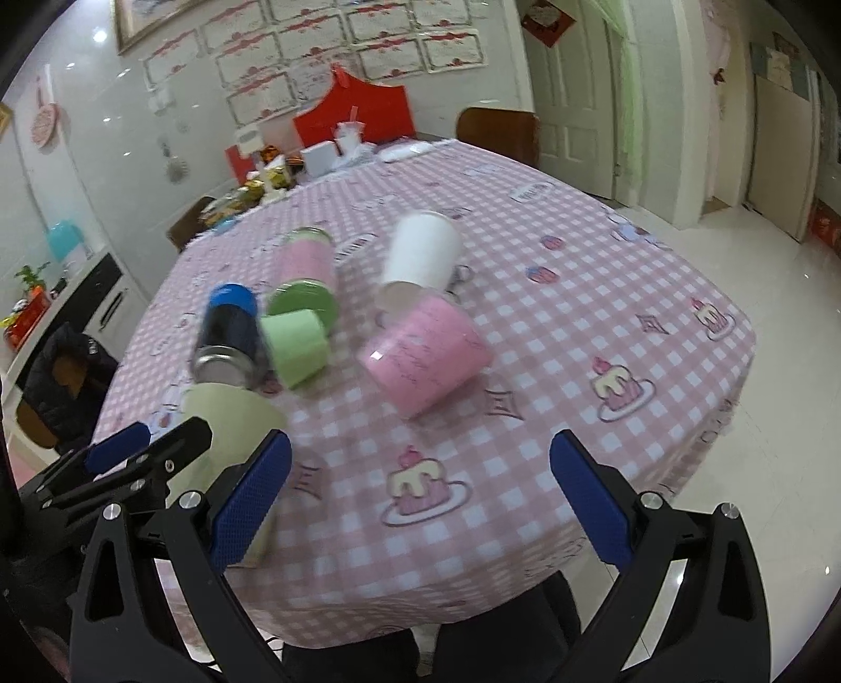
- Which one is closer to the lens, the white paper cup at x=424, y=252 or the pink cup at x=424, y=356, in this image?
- Should be the pink cup.
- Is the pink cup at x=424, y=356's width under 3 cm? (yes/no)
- No.
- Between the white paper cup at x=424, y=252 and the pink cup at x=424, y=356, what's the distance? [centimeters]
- Just about 11.3 cm.
